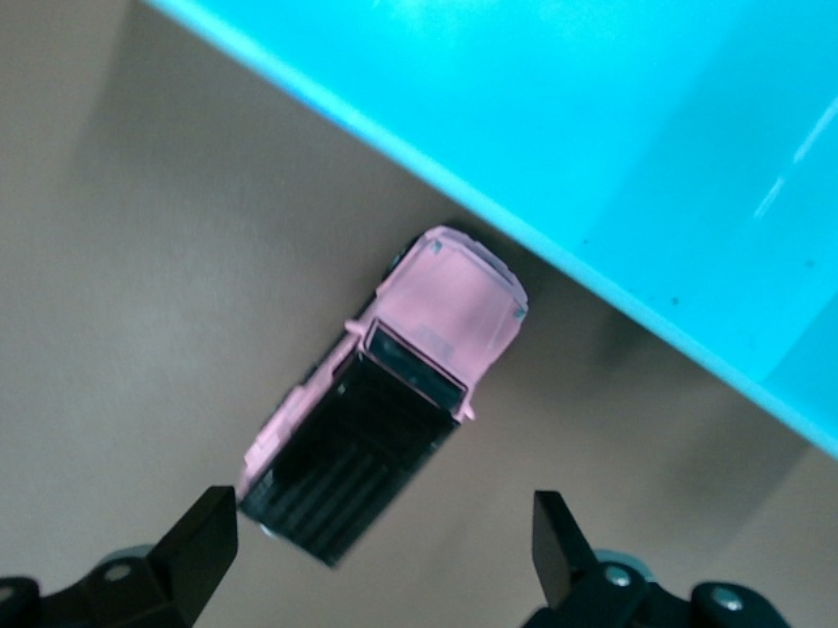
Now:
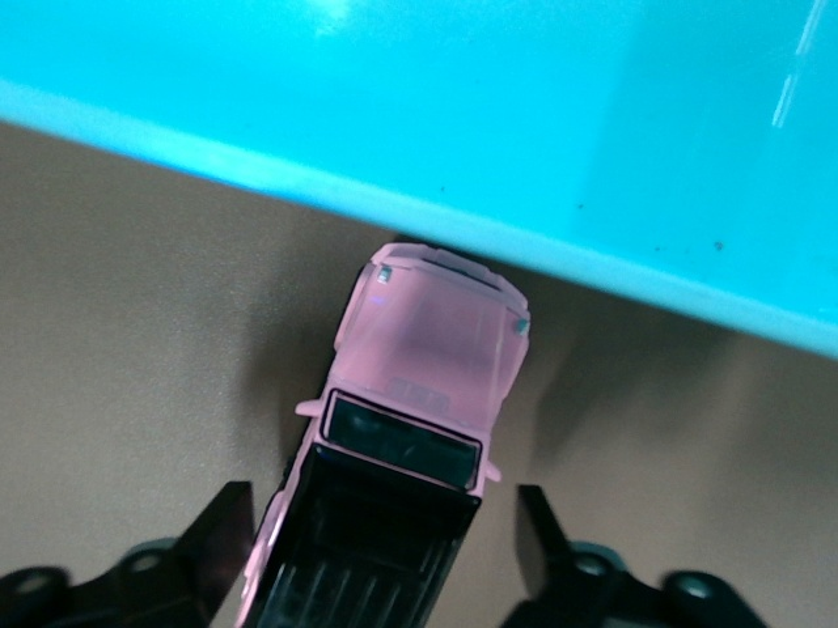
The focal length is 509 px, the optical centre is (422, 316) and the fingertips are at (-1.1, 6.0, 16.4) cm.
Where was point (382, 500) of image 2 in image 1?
[396, 402]
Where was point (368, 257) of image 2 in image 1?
[422, 231]
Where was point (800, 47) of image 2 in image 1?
[797, 155]
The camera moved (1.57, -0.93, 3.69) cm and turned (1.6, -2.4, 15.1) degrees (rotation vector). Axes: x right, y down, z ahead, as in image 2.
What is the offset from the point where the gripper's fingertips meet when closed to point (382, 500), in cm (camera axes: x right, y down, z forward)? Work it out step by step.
In image 1: (396, 402)
Lens distortion: small
With the camera's turn undone = (396, 402) rotated by (-1.6, 2.4, -15.1) degrees = (442, 418)
Parallax in y = 418 - 500 = -82 px
Pixels from centre = 418 - 316 = 102 px
Depth = (focal length · move down - pixels from centre · move ahead) / parallax = (509 · (-0.93) - 102 · 3.69) / (-82) = (-473.37 - 376.38) / (-82) = -849.75 / (-82) = 10.4 cm
Right of the camera = (x - centre x) · depth / focal length = (382 - 422) · 10.4 / 509 = -0.8 cm
Down from the camera = (y - centre y) · depth / focal length = (500 - 316) · 10.4 / 509 = 3.8 cm
From the fingertips = (right, down, depth) - fingertips = (-0.8, 3.8, 10.4) - (-1.1, 6.0, 16.4) = (0.3, -2.2, -6.0) cm
If I closed now, would that point be between the fingertips? no
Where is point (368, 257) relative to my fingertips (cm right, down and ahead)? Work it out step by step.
In image 1: (422, 231)
Lens distortion: small
With the camera's turn undone = (422, 231) rotated by (-1.6, 2.4, -15.1) degrees = (423, 246)
Parallax in x = 423 - 368 = 55 px
Pixels from centre = 423 - 422 = 1 px
Depth = (focal length · move right - pixels from centre · move ahead) / parallax = (509 · 1.57 - 1 · 3.69) / 55 = (799.13 - 3.69) / 55 = 795.44 / 55 = 14.5 cm
Right of the camera = (x - centre x) · depth / focal length = (368 - 422) · 14.5 / 509 = -1.5 cm
Down from the camera = (y - centre y) · depth / focal length = (257 - 316) · 14.5 / 509 = -1.7 cm
From the fingertips = (right, down, depth) - fingertips = (-1.5, -1.7, 14.5) - (-1.1, 6.0, 16.4) = (-0.4, -7.7, -1.9) cm
If I closed now, would that point be between the fingertips? no
